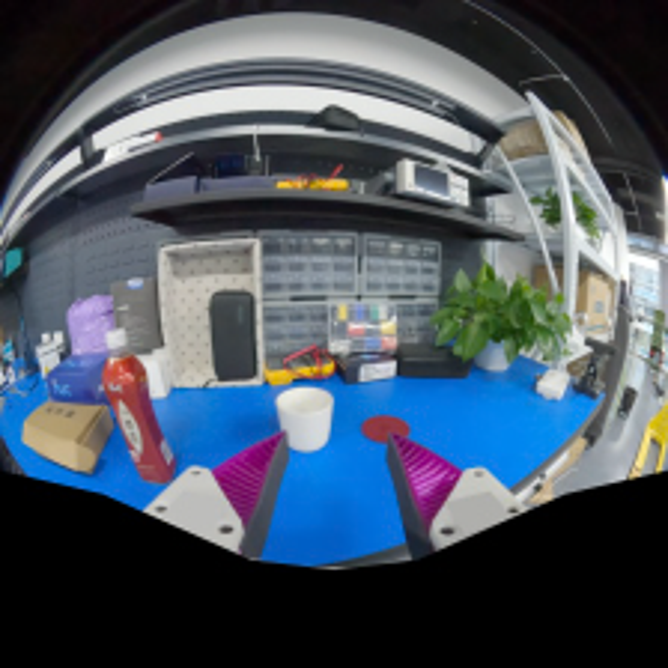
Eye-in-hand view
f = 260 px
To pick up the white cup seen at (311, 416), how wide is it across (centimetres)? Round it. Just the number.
7

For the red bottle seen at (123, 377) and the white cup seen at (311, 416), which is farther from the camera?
white cup

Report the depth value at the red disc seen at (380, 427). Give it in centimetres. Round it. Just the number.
46

